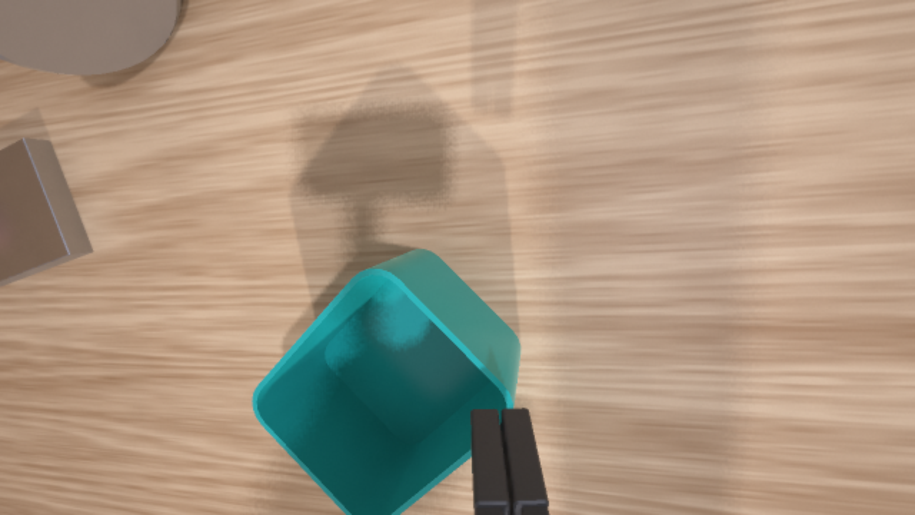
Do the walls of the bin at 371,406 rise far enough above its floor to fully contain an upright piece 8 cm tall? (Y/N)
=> N
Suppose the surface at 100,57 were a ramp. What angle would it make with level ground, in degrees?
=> 90
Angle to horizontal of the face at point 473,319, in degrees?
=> 90
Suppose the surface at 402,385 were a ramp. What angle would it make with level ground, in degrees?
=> 0
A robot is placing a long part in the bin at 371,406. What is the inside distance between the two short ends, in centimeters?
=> 9
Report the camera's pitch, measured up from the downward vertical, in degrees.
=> 15
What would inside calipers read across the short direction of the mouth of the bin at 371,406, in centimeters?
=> 7
